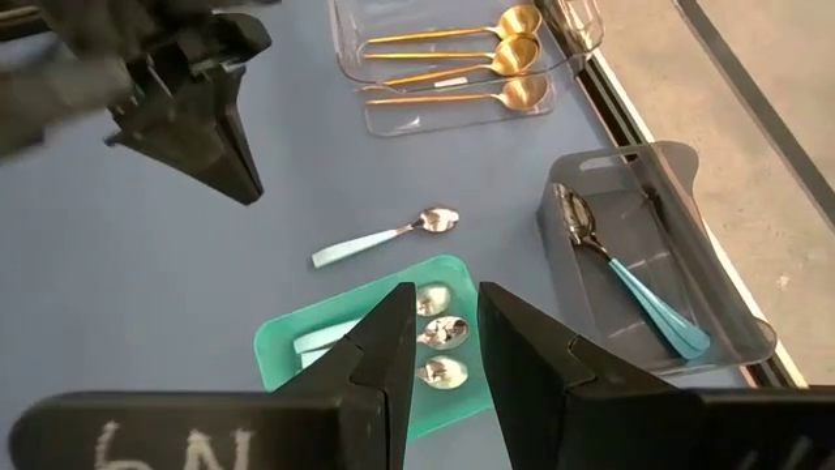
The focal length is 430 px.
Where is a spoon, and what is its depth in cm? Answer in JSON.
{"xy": [439, 219], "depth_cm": 44.1}
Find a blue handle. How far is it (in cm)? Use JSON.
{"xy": [685, 337], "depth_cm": 38.2}
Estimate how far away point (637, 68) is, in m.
1.533
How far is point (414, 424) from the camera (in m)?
0.375
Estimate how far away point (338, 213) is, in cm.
45.0
